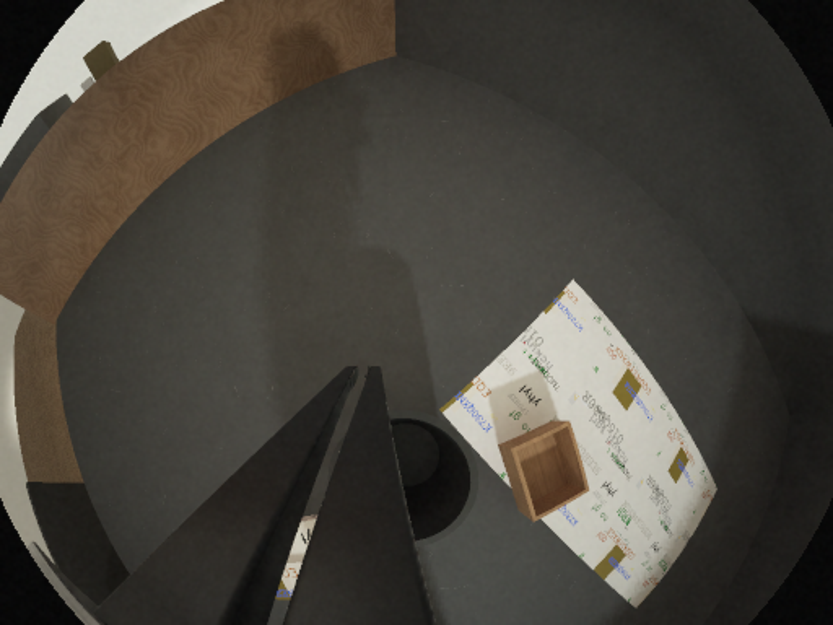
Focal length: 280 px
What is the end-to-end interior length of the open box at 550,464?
67 millimeters.
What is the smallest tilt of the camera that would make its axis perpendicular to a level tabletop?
21°.
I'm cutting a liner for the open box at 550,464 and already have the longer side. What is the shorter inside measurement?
53 millimeters.
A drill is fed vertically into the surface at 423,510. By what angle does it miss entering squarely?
87°.
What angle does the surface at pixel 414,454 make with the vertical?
90°.
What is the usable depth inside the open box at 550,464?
34 millimeters.
